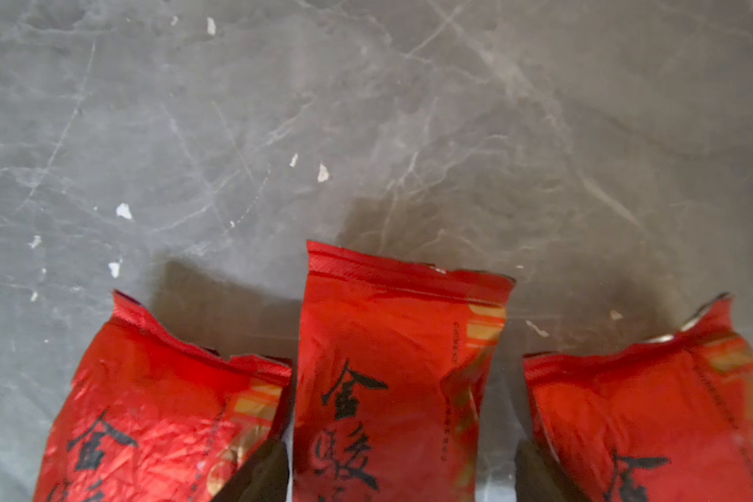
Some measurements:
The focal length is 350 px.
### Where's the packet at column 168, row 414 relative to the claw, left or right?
Left, as far as I can tell.

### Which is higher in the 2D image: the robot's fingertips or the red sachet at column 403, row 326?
The red sachet at column 403, row 326 is higher in the 2D image.

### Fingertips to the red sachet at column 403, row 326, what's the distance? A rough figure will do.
About 3 cm straight-line.

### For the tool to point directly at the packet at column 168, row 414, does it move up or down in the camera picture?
Up.

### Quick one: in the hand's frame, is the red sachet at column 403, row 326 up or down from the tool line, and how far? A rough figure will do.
Move the gripper 3 cm up.

